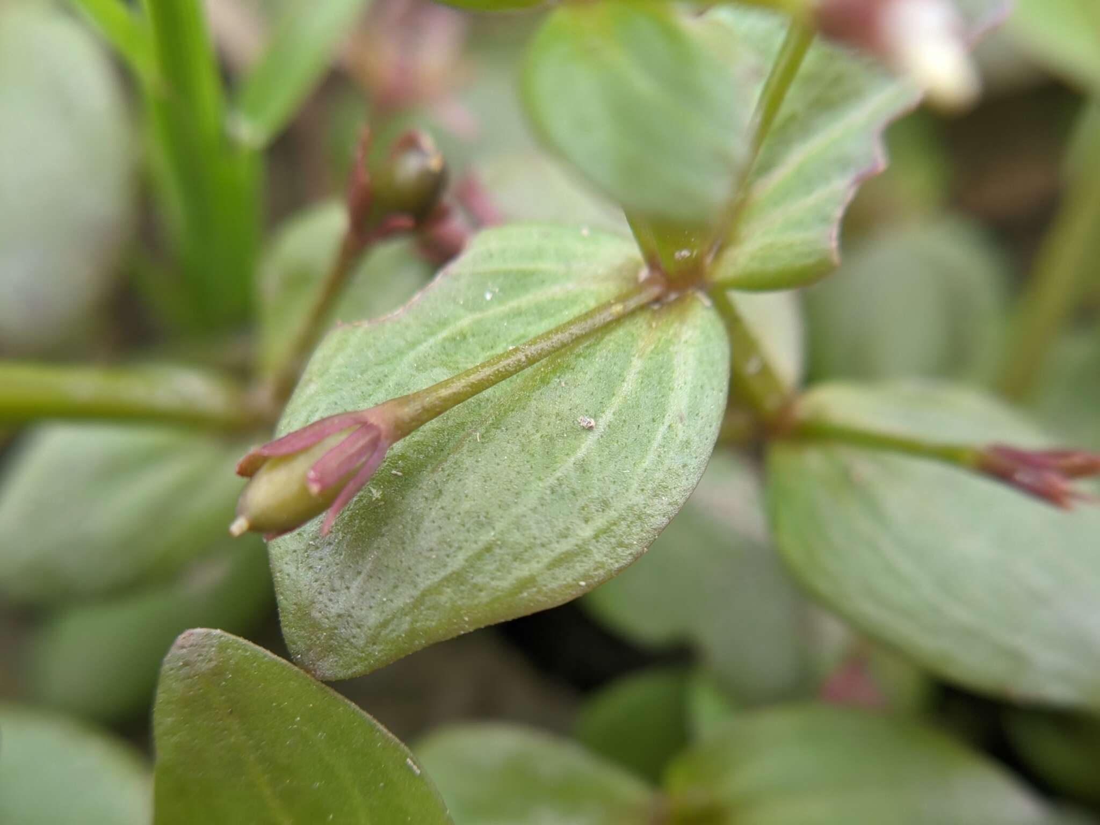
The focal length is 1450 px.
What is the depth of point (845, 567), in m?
0.05
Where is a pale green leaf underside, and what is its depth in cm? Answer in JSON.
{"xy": [501, 452], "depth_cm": 3.8}
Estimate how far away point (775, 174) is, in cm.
4.4
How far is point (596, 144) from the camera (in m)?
0.04
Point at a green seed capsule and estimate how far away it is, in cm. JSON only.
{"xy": [285, 492], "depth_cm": 3.4}
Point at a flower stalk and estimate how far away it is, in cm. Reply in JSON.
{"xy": [375, 429], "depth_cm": 3.5}
